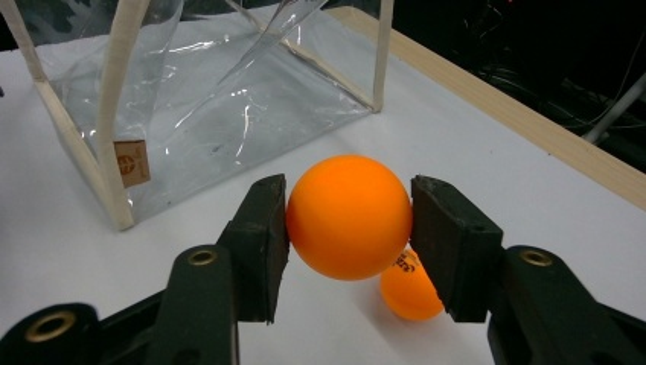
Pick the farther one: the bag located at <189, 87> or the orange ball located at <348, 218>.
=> the bag
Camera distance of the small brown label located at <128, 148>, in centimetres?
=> 20.1 cm
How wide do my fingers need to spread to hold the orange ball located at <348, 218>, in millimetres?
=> 32 mm
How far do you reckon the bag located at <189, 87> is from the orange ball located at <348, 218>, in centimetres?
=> 30.6 cm
